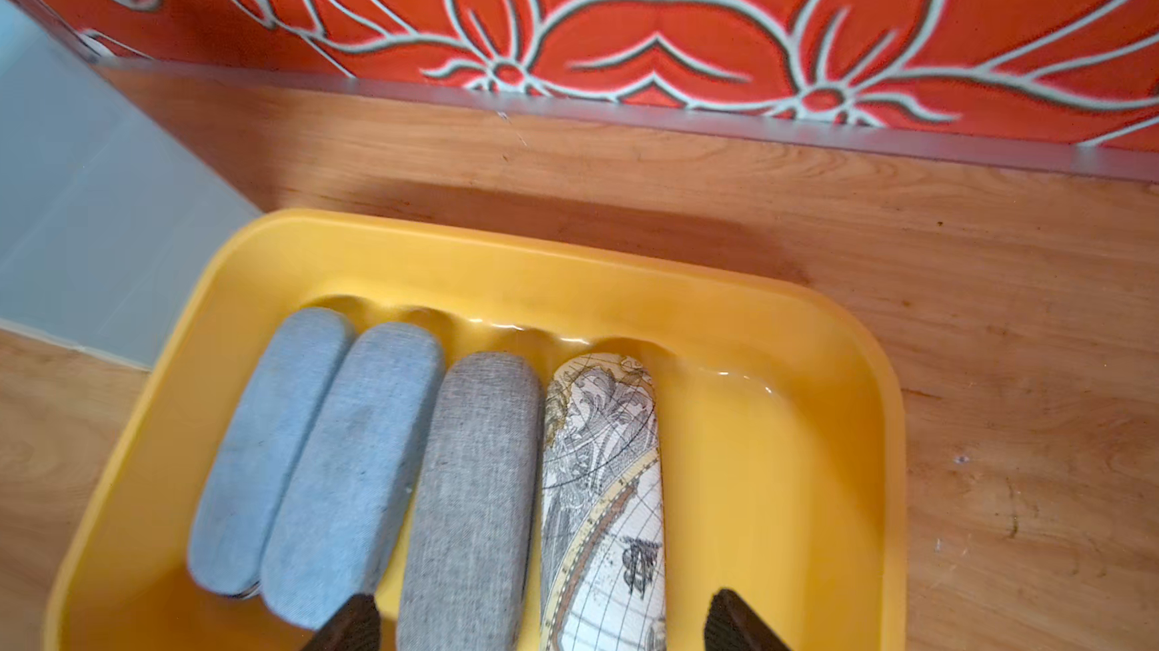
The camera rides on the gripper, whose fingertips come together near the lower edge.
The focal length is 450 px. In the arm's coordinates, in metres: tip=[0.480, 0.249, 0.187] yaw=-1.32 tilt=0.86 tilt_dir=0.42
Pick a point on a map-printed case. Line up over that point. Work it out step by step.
Map-printed case: at (602, 524)
Going straight down, the gripper lands at: (597, 585)
Error right in the image ≈ 0.003 m
Error up in the image ≈ 0.025 m
Image right, in the arm's axes = (cos(yaw), sin(yaw)) = (cos(-1.32), sin(-1.32)) = (0.248, -0.969)
Image up, in the arm's axes = (-sin(yaw), cos(yaw)) = (0.969, 0.248)
Move = error right × image right + error up × image up = 0.003 × (0.248, -0.969) + 0.025 × (0.969, 0.248) = (0.025, 0.003) m
Goal = tip + move = (0.480, 0.249) + (0.025, 0.003) = (0.505, 0.252) m
Length of the move = √(0.025² + 0.003²) = 0.025 m
Lined up to begin with (within 0.02 m)? 0.025 ≥ 0.02, so no
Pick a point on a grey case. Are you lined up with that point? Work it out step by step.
Grey case: at (470, 518)
Going straight down, the gripper lands at: (597, 585)
Error right in the image ≈ -0.061 m
Error up in the image ≈ 0.027 m
Image right, in the arm's axes = (cos(yaw), sin(yaw)) = (cos(-1.32), sin(-1.32)) = (0.248, -0.969)
Image up, in the arm's axes = (-sin(yaw), cos(yaw)) = (0.969, 0.248)
Move = error right × image right + error up × image up = -0.061 × (0.248, -0.969) + 0.027 × (0.969, 0.248) = (0.011, 0.066) m
Goal = tip + move = (0.480, 0.249) + (0.011, 0.066) = (0.491, 0.315) m
Length of the move = √(0.011² + 0.066²) = 0.067 m
Lined up (within 0.02 m)? 0.067 ≥ 0.02, so no
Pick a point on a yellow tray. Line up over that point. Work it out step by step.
Yellow tray: at (541, 246)
Going straight down, the gripper lands at: (597, 585)
Error right in the image ≈ -0.019 m
Error up in the image ≈ 0.146 m
Image right, in the arm's axes = (cos(yaw), sin(yaw)) = (cos(-1.32), sin(-1.32)) = (0.248, -0.969)
Image up, in the arm's axes = (-sin(yaw), cos(yaw)) = (0.969, 0.248)
Move = error right × image right + error up × image up = -0.019 × (0.248, -0.969) + 0.146 × (0.969, 0.248) = (0.137, 0.055) m
Goal = tip + move = (0.480, 0.249) + (0.137, 0.055) = (0.617, 0.304) m
Length of the move = √(0.137² + 0.055²) = 0.148 m
Lined up to begin with (within 0.02 m)? 0.148 ≥ 0.02, so no
